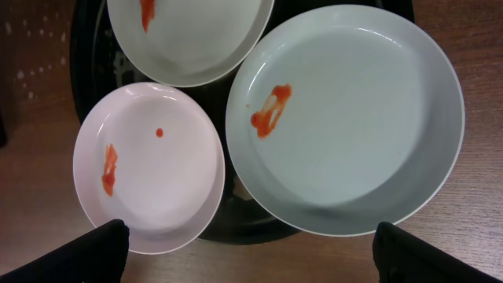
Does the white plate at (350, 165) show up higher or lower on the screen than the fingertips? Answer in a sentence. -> In the image, the white plate at (350, 165) appears higher than the fingertips.
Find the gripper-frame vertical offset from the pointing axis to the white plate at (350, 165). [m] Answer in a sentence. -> In the gripper's own frame, the vertical correction needed to align with the white plate at (350, 165) is 0.044m down.
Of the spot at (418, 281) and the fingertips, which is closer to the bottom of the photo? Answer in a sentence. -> The spot at (418, 281) is closer to the bottom edge than the fingertips.
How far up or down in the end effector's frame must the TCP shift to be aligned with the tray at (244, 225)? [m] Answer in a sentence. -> The TCP, moving up or down in the tool frame to center on the tray at (244, 225), needs to go 0.131m down.
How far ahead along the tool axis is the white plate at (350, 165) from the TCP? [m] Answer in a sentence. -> Counting only the direction the gripper points, the white plate at (350, 165) is ahead of the jaw tips by 0.128m.
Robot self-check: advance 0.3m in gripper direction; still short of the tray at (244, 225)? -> no
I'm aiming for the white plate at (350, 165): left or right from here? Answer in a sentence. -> In this image, the white plate at (350, 165) sits on the gripper's right.
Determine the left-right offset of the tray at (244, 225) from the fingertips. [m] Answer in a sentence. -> The horizontal offset in the image from the tool tip to the tray at (244, 225) is 0.007m left.
